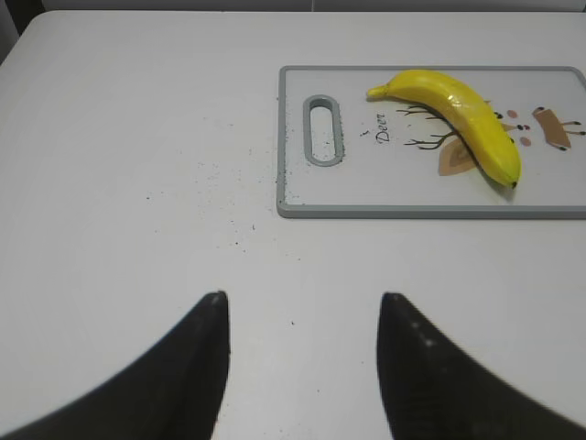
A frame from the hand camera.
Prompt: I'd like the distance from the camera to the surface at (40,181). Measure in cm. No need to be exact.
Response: approx. 44 cm

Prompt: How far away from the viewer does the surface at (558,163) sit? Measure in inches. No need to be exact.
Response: approx. 17 in

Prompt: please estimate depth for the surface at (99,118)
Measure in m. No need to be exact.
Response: approx. 0.50 m

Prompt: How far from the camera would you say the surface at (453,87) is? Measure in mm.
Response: approx. 469 mm

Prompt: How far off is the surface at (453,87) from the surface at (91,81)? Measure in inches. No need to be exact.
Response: approx. 16 in

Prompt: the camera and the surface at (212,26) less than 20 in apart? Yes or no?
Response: no

